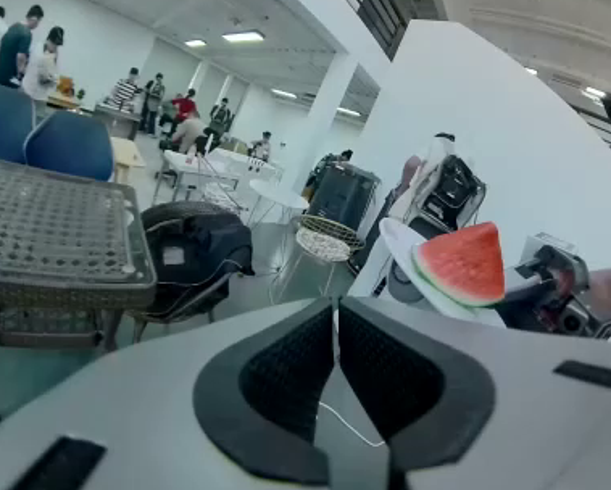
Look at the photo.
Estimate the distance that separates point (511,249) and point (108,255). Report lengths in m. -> approx. 3.82 meters
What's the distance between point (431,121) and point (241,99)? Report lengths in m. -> approx. 4.45 meters
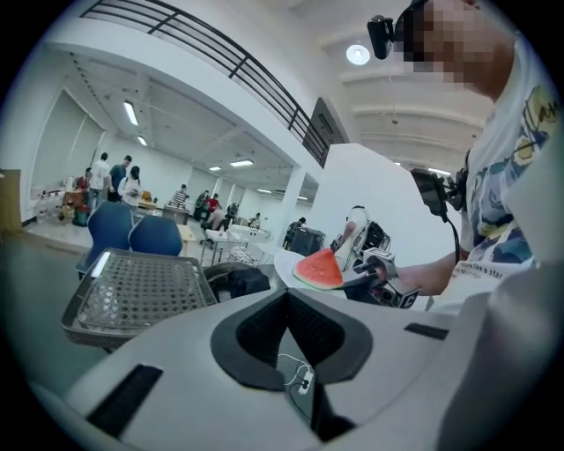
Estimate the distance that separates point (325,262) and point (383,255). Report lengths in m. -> approx. 0.17 meters
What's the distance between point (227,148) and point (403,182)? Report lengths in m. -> approx. 4.87 meters
